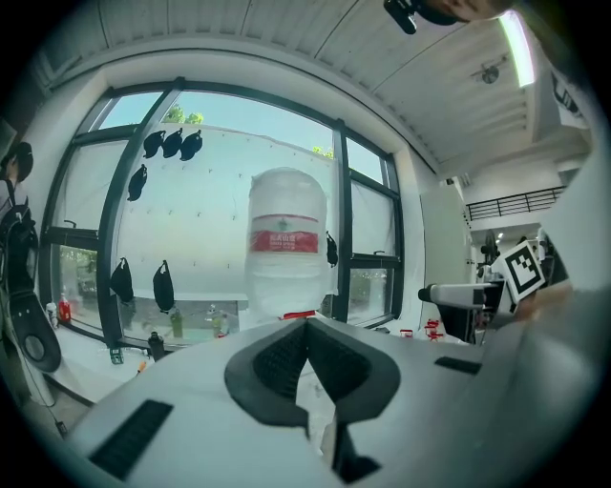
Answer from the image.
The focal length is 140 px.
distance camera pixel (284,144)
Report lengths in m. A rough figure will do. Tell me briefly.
In this image, the depth of pixel (284,144) is roughly 1.13 metres.
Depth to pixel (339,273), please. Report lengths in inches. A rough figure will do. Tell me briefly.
The distance between the lens and pixel (339,273) is 46 inches.
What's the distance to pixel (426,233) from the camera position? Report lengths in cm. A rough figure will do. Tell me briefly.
Measured from the camera, pixel (426,233) is 133 centimetres away.
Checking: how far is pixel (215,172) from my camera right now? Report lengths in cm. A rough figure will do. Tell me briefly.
From where the picture was taken, pixel (215,172) is about 88 centimetres away.
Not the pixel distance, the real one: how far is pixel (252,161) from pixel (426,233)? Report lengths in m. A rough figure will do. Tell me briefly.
Between pixel (252,161) and pixel (426,233), the distance is 1.87 metres.
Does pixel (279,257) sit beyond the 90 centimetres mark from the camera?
No
